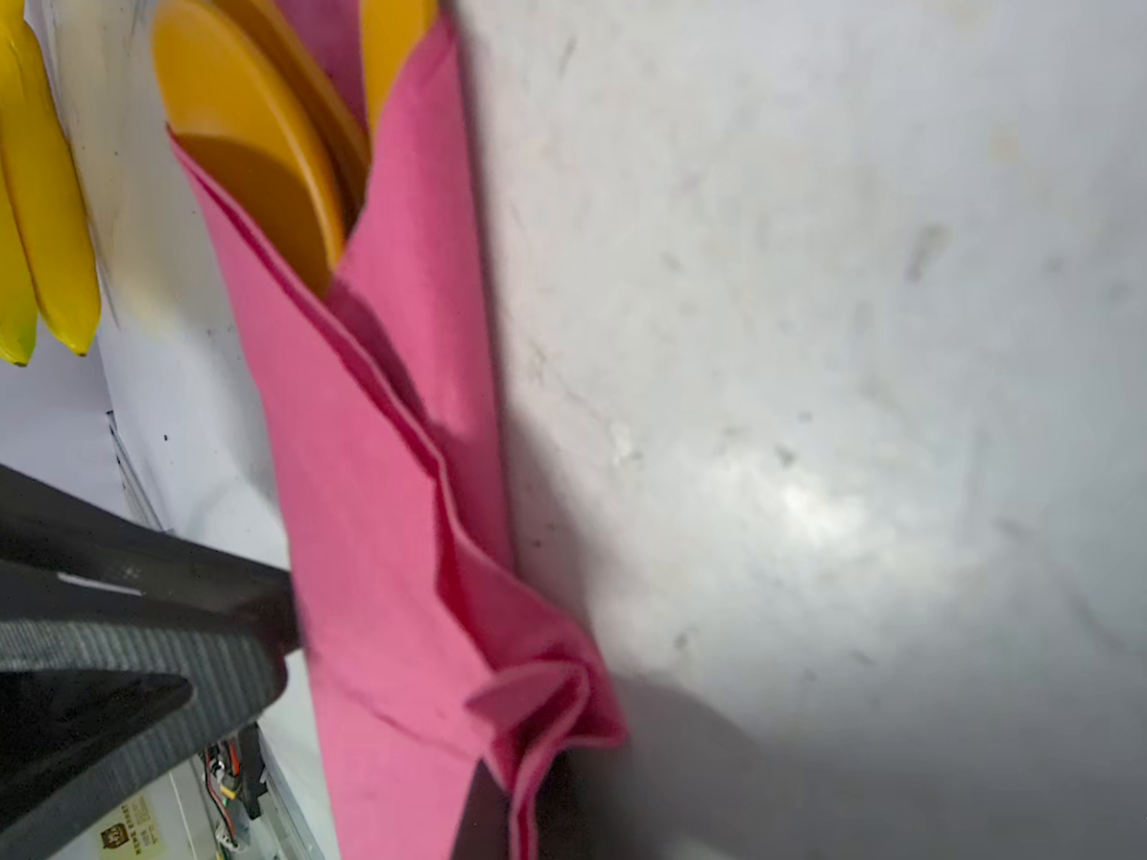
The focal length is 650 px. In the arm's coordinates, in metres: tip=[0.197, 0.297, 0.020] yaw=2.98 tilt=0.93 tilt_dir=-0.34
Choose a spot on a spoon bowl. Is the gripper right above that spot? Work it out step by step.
Spoon bowl: at (245, 127)
Going straight down, the gripper lands at: (546, 757)
Gap right in the image ≈ -0.047 m
Gap up in the image ≈ 0.085 m
Image right, in the arm's axes = (cos(yaw), sin(yaw)) = (cos(2.98), sin(2.98)) = (-0.987, 0.161)
Image up, in the arm's axes = (-sin(yaw), cos(yaw)) = (-0.161, -0.987)
Move = gap right × image right + gap up × image up = -0.047 × (-0.987, 0.161) + 0.085 × (-0.161, -0.987) = (0.033, -0.091) m
New position = tip + move = (0.197, 0.297) + (0.033, -0.091) = (0.230, 0.206) m
Distance to move = √(0.033² + (-0.091)²) = 0.097 m
Lined up (within 0.02 m)? 0.097 ≥ 0.02, so no
